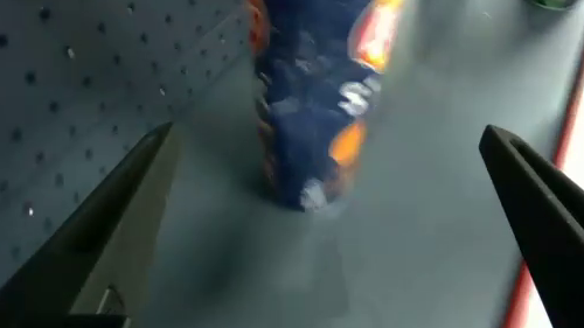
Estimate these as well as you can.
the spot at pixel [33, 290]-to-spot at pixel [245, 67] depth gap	30.7 cm
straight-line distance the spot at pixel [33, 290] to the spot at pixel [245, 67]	32.9 cm
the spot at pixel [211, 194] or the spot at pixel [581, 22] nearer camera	the spot at pixel [211, 194]
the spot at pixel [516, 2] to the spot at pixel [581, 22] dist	7.0 cm
